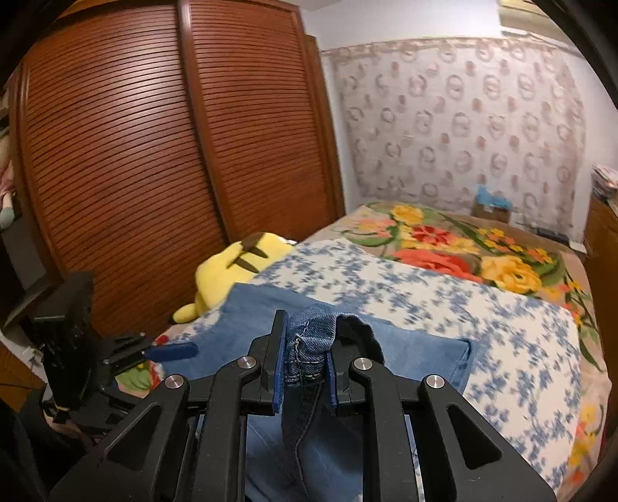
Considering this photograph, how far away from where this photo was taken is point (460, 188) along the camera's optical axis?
1621 mm

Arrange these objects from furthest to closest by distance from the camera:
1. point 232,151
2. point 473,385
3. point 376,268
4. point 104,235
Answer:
point 232,151 > point 104,235 > point 376,268 > point 473,385

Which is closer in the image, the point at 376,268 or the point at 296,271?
the point at 376,268

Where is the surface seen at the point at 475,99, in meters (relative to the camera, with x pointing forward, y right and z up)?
(1.146, 1.324, 1.203)

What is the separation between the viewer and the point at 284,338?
3.71 inches

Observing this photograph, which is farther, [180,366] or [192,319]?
[192,319]

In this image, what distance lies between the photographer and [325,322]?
10.2 cm

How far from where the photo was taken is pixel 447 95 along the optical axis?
128.6 cm

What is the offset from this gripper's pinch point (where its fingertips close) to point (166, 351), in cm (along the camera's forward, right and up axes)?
(7.5, -14.2, -6.2)

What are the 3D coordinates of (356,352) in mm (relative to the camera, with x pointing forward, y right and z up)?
(88, 21, -38)

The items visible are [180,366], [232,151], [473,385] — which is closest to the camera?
[473,385]

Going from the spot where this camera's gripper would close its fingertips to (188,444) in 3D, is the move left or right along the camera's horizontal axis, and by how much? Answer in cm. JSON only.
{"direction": "left", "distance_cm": 3.6}

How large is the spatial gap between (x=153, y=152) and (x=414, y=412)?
929mm

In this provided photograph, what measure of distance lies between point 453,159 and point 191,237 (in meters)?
1.946

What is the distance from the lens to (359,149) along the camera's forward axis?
6.831ft

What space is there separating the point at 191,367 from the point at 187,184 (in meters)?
0.711

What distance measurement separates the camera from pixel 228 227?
3.072ft

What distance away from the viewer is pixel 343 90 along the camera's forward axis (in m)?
1.827

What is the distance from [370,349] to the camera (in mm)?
102

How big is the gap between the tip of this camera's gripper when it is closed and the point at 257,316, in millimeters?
251

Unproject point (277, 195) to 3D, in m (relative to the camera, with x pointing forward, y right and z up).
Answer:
(1.109, -0.117, 0.291)

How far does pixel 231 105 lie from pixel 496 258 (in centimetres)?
131.6

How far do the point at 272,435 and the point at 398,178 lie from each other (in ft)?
7.199

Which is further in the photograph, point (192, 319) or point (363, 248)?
point (363, 248)

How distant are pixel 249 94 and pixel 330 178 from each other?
70.4 centimetres

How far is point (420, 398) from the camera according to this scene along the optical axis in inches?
2.42

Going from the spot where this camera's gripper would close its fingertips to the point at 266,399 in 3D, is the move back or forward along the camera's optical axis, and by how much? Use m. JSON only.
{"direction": "back", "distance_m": 0.066}
